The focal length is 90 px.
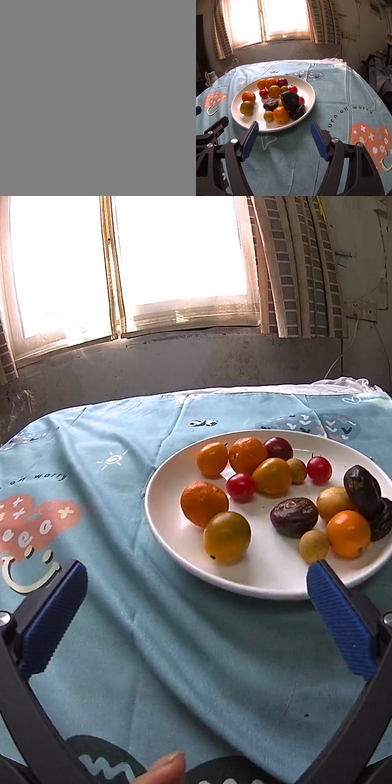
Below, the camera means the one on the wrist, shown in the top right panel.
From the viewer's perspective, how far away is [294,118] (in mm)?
203

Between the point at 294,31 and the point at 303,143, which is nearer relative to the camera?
the point at 303,143

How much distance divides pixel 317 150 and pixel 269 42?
44.33 inches

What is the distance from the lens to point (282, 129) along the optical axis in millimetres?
175

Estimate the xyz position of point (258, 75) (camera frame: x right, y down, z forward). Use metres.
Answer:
(-0.186, -0.116, 0.449)

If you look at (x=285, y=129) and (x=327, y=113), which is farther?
(x=327, y=113)

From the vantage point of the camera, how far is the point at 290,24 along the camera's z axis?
0.804m

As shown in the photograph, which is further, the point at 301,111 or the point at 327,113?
the point at 327,113

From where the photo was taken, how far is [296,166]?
136mm

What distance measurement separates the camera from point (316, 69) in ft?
1.320

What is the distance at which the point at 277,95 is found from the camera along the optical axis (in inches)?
11.30

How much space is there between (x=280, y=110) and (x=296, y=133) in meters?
0.062

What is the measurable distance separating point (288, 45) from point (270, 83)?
849 mm

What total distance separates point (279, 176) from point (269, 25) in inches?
48.55

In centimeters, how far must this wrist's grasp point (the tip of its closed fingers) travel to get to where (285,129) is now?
8.6

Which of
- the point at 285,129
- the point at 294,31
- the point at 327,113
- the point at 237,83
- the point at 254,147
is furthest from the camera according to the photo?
the point at 294,31

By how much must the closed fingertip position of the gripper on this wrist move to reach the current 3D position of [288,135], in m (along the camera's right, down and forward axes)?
(-0.001, 0.046, 0.066)

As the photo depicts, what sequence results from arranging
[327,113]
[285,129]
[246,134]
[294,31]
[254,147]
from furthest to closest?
[294,31] → [327,113] → [285,129] → [254,147] → [246,134]

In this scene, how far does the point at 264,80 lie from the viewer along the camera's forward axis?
33.0 cm

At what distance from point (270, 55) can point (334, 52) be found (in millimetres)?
777

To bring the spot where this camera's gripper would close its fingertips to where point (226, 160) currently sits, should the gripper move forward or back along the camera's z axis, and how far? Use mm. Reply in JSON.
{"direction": "back", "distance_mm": 88}

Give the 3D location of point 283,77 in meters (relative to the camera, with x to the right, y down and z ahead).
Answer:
(-0.041, -0.083, 0.359)

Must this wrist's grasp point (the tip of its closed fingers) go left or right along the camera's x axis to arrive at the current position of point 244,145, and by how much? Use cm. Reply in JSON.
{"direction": "left", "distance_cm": 3.1}

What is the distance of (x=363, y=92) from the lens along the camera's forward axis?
275mm

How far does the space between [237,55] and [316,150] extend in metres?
1.354

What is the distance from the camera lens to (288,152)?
0.162 m

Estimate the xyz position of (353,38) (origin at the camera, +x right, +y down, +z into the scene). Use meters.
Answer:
(0.755, -0.720, 0.790)
